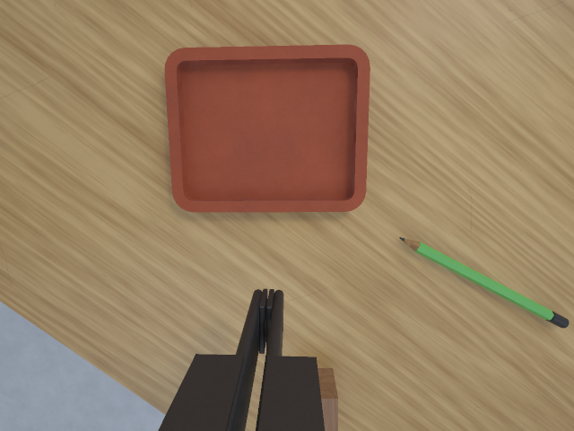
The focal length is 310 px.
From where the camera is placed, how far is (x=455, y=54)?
0.603ft

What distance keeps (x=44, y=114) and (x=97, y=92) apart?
0.126 feet

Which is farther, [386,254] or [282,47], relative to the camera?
[386,254]

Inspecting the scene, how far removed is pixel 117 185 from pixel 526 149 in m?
0.262

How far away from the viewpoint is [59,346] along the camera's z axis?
101.8 centimetres

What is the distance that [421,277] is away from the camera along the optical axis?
20.6 centimetres

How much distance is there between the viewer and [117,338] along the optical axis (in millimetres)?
220

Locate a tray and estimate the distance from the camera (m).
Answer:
(268, 127), 0.191 m

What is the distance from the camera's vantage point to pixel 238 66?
18.6cm

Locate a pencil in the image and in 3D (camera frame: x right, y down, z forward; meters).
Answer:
[487,283], at (0.130, 0.044, 0.198)

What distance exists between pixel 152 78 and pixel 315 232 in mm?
141

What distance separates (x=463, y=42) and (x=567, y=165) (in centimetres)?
10.1

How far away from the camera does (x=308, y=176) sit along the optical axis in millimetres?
195

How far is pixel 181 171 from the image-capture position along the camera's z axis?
0.189 metres

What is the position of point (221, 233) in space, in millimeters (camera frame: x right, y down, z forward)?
(-44, 12, 205)

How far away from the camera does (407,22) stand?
0.182 metres

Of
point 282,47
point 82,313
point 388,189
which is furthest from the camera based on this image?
point 82,313

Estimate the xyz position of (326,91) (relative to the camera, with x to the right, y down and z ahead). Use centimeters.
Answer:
(2.4, -7.6, 18.7)

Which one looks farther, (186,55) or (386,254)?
(386,254)
